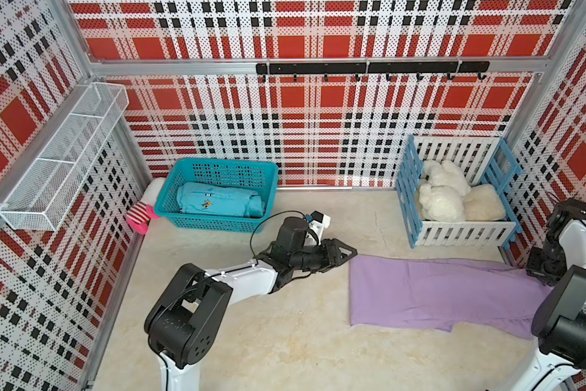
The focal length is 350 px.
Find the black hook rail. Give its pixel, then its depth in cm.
(451, 67), 90.4 cm
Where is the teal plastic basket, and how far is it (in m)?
(225, 195), 1.097 m
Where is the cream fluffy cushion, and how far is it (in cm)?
(483, 203), 107.6 cm
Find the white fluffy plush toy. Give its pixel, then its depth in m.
(445, 187), 1.018 m
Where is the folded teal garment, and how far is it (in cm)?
(226, 199), 109.4 cm
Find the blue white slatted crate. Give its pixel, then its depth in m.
(490, 161), 1.152 m
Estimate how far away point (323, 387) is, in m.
0.828
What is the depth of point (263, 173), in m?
1.202
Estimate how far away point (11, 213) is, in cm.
63.6
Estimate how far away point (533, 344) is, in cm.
56.9
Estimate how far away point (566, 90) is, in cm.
88.8
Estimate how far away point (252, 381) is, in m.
0.842
